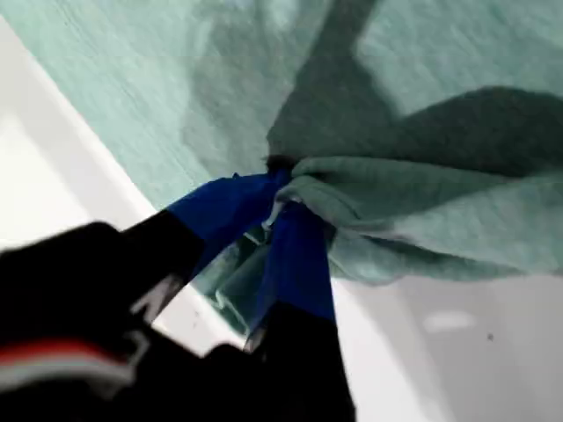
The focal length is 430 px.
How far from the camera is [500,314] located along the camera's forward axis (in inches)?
5.30

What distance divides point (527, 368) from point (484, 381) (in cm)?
1.7

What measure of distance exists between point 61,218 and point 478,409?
0.741 ft

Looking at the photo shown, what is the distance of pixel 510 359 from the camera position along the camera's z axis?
14.0 centimetres

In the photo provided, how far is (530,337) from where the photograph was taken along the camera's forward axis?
0.13 metres

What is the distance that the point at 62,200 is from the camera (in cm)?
23.4

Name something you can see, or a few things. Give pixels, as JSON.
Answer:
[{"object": "tshirt", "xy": [133, 79]}]

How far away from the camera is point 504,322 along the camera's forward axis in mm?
135

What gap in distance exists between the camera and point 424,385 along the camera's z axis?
0.17 meters

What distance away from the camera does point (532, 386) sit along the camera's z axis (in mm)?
142

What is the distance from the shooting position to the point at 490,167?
110 mm

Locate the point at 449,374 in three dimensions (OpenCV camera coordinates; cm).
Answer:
(6.2, 5.9, 15.8)

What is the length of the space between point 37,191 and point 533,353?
0.24 meters

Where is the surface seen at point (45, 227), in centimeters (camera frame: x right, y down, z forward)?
(-14.0, 1.0, 26.1)

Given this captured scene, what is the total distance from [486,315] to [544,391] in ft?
0.11
